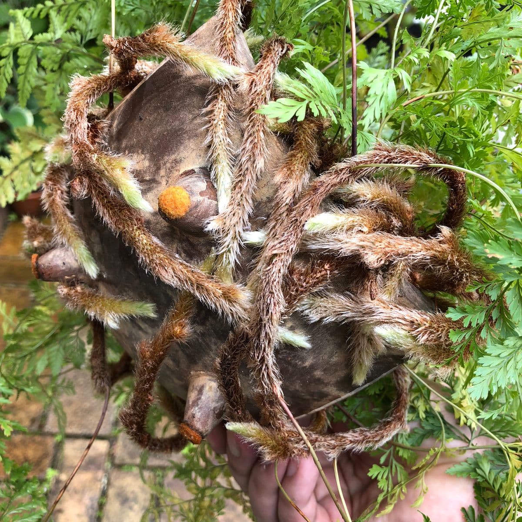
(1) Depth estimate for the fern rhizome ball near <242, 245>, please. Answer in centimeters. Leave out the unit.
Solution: 29.1
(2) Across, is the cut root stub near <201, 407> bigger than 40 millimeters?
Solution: No.
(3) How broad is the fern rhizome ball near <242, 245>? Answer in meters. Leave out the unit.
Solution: 0.211
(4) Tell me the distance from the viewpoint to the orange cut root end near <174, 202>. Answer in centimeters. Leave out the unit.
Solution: 27.5
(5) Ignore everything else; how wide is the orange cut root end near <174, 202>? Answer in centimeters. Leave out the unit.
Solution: 1.4
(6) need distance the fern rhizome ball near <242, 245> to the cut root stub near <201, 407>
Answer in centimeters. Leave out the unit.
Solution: 7.9
